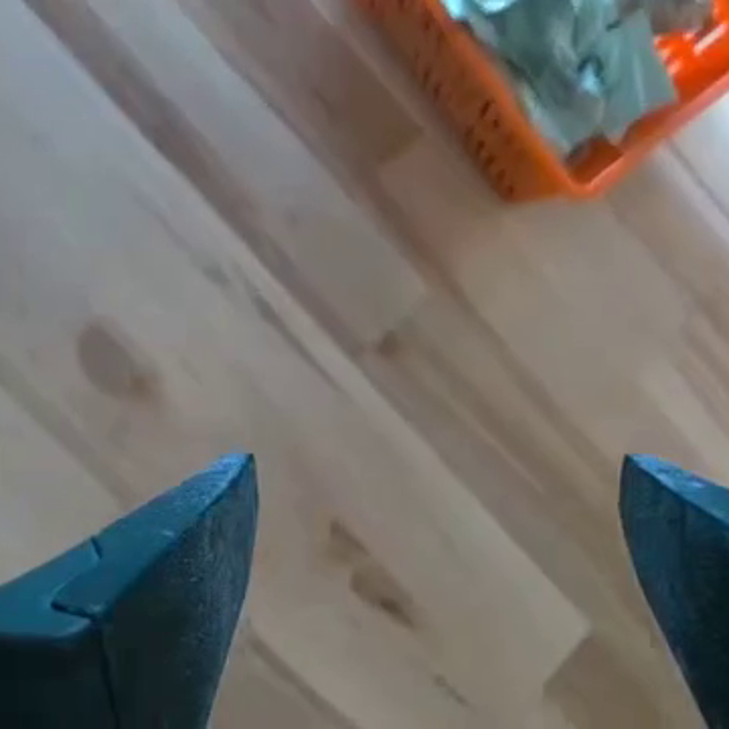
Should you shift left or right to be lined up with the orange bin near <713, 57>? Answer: Right
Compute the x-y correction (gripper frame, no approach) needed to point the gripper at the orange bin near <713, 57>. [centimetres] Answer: 11.3cm right; 7.9cm up
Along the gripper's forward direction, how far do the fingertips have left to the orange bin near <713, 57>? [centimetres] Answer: ~17.7cm
